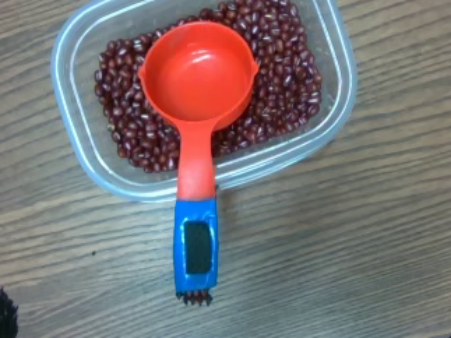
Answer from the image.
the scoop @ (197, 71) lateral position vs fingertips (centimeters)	2.7 left
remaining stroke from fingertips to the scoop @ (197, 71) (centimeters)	19.8
